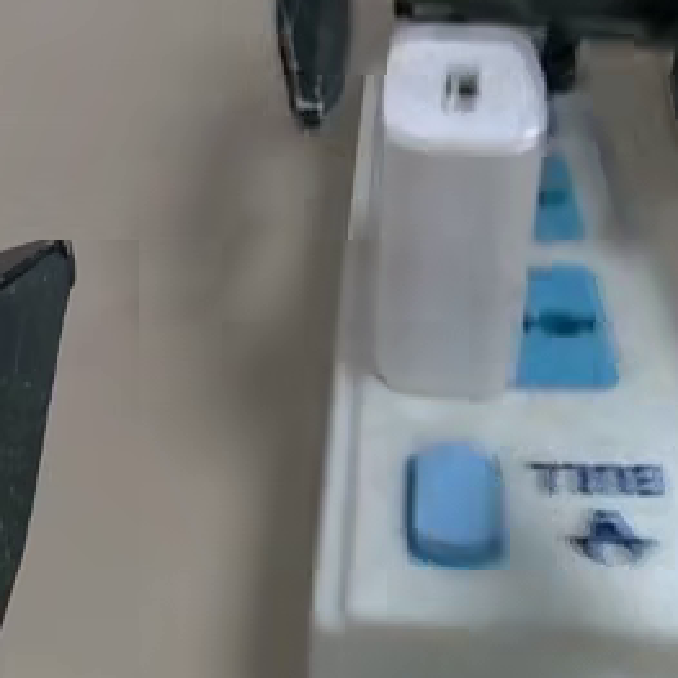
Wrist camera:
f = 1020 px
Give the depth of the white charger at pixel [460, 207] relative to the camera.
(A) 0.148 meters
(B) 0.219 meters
A
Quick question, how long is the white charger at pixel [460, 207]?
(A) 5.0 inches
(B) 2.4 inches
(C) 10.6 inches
B
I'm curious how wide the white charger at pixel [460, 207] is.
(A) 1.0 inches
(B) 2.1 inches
A
